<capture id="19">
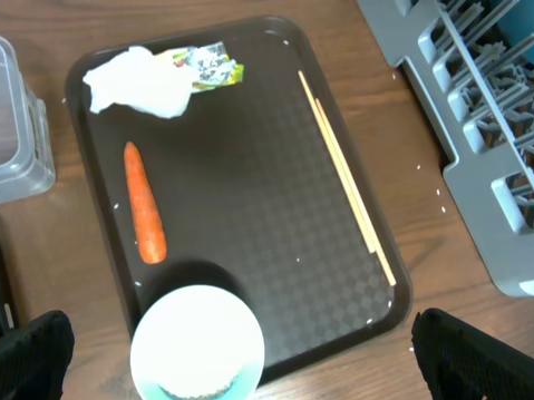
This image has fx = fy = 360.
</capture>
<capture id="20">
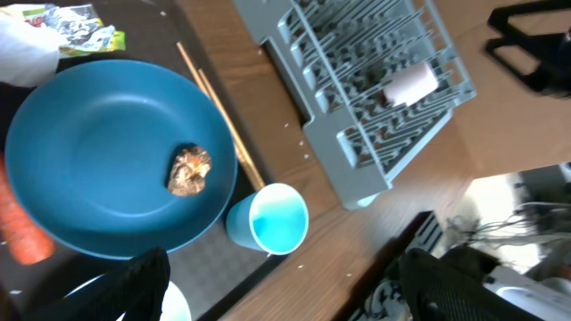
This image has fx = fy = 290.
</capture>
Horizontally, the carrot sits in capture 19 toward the left.
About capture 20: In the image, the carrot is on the left.
